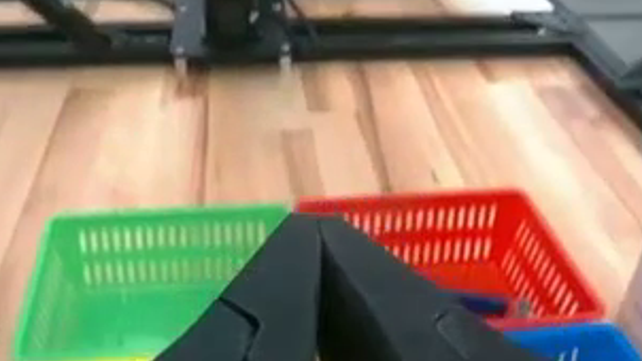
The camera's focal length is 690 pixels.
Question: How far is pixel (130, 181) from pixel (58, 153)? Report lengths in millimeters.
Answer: ~78 millimetres

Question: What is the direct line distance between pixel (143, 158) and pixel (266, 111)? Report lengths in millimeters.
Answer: ~129 millimetres

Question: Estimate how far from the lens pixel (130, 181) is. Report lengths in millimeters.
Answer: ~543 millimetres

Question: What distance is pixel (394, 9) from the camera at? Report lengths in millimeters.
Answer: ~829 millimetres

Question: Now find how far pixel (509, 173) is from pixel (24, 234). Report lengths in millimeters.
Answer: ~383 millimetres

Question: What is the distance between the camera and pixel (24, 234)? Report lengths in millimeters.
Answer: ~484 millimetres

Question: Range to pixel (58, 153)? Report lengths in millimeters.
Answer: ~567 millimetres

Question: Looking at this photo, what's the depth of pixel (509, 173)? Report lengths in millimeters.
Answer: ~583 millimetres

